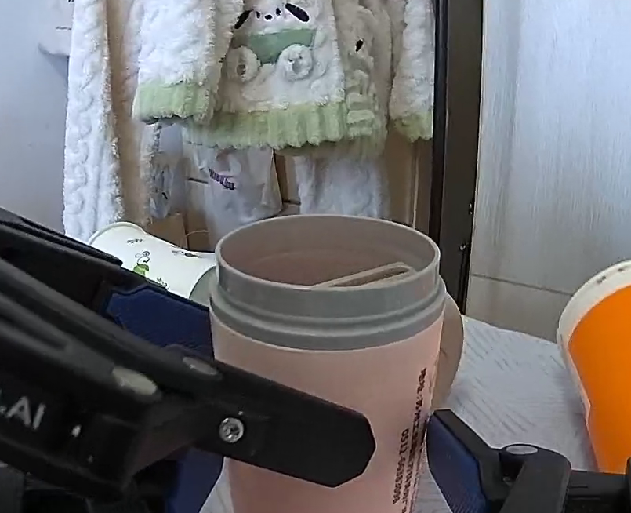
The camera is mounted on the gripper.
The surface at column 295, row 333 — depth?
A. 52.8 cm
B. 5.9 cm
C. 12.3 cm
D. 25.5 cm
C
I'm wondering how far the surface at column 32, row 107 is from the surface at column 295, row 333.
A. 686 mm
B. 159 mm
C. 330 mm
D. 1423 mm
D
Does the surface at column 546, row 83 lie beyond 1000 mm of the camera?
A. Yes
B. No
B
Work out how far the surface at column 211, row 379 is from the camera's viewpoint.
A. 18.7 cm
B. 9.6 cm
B
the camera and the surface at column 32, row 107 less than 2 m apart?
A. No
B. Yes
B
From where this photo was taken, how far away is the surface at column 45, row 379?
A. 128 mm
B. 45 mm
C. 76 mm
C
